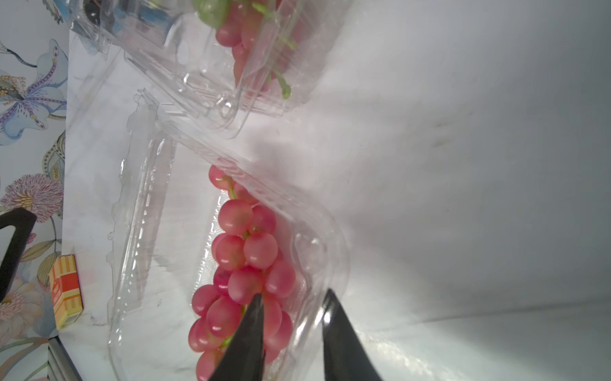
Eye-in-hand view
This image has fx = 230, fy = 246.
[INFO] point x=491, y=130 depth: 0.098 m
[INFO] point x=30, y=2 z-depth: 0.370 m
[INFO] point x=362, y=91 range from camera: 0.121 m
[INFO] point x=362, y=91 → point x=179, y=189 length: 0.177 m
